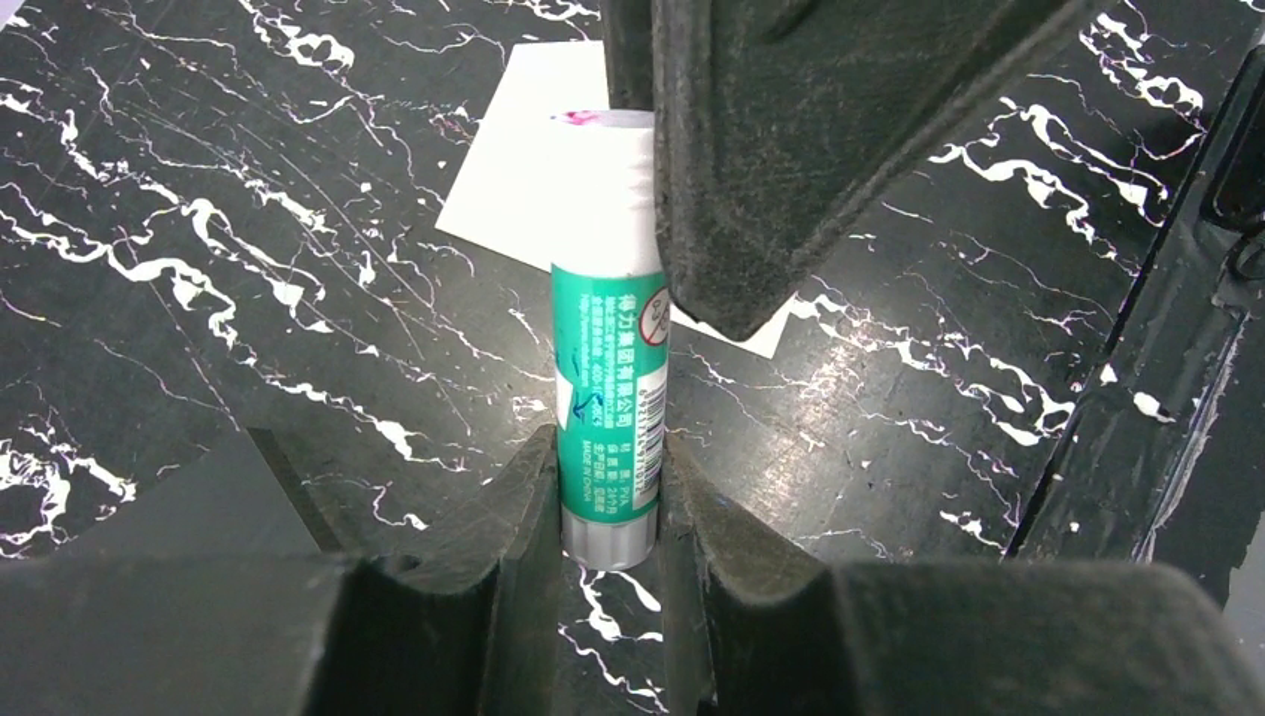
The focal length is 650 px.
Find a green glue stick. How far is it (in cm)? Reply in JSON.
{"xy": [612, 305], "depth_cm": 9.7}
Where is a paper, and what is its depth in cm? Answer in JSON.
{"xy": [555, 73], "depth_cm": 41.0}
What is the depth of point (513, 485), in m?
0.105
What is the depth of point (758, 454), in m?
0.382
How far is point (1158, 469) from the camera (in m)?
0.388
